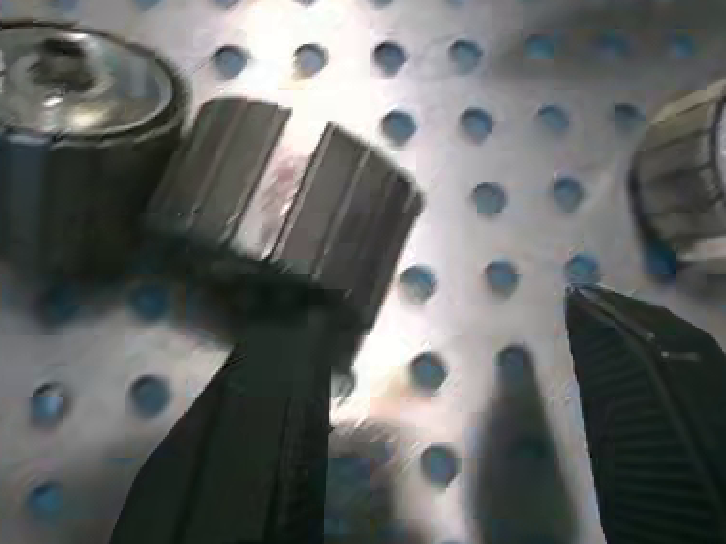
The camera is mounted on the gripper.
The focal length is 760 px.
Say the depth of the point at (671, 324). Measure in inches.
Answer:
3.6 inches, roughly.
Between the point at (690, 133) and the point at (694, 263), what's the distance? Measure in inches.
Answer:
Estimated: 0.9 inches.
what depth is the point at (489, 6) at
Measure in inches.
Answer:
Somewhere near 5.5 inches.
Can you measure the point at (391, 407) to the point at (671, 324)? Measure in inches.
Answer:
Roughly 1.7 inches.
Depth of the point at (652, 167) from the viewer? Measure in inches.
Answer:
Its depth is about 5.1 inches.
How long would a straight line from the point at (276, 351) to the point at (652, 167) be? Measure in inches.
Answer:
Looks like 3.0 inches.
